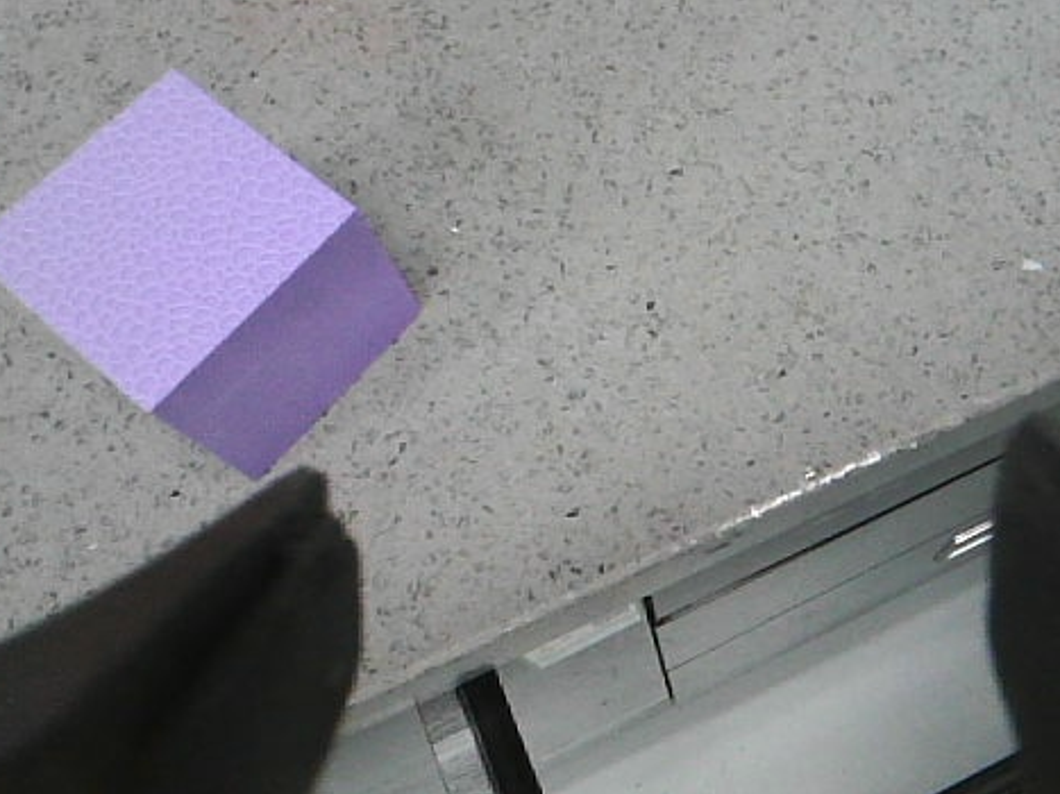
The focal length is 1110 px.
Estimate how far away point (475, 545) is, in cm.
27.5
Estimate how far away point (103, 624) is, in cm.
7.2
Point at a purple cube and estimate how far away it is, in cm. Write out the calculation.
Location: (194, 259)
Opposite edges: (75, 152), (342, 391)
Apparent size = √((342 - 75)² + (391 - 152)²) = 358 px
Real size ≈ 8.1 cm
Depth = focal length · real size / apparent size = 1110 · 8.1 / 358 = 25.1 cm
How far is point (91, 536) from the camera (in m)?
0.277
